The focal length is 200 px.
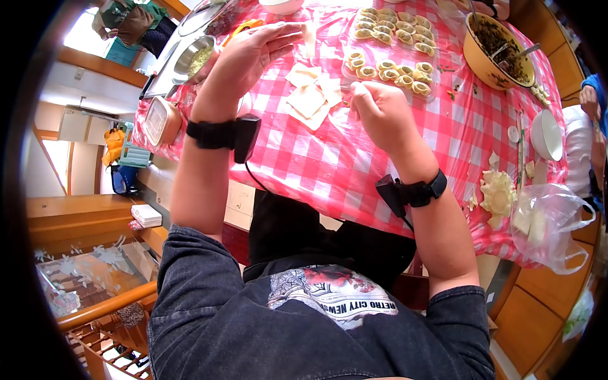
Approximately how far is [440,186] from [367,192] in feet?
0.445

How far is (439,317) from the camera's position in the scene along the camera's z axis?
20.8 cm

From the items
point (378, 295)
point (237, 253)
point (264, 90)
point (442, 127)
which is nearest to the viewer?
point (378, 295)

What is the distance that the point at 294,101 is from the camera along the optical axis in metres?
0.362

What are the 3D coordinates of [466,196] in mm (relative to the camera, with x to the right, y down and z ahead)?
(282, 16, 308)

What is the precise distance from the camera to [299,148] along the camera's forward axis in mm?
362

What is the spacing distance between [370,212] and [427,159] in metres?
0.147

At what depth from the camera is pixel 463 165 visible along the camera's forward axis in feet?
1.009

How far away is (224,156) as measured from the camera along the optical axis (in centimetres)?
26.3

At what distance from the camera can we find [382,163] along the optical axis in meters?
0.336

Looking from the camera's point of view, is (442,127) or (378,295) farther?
(442,127)

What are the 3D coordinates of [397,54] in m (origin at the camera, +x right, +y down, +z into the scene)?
(0.156, -0.287, 0.320)

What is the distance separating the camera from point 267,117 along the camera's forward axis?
1.233 ft

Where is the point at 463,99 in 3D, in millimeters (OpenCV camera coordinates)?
(296, -190, 299)

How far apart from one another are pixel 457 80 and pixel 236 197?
1.240m

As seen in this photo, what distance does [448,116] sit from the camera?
1.011 ft

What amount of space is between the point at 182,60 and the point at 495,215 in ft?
2.848

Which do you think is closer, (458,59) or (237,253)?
(458,59)

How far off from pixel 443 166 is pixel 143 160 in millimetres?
2252

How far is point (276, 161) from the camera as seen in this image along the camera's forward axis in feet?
1.223

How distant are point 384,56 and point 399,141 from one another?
23.8 centimetres

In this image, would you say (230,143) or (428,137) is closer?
(230,143)

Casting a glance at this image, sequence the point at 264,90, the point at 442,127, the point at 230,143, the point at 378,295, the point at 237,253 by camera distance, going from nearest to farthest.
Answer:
the point at 230,143, the point at 378,295, the point at 442,127, the point at 264,90, the point at 237,253
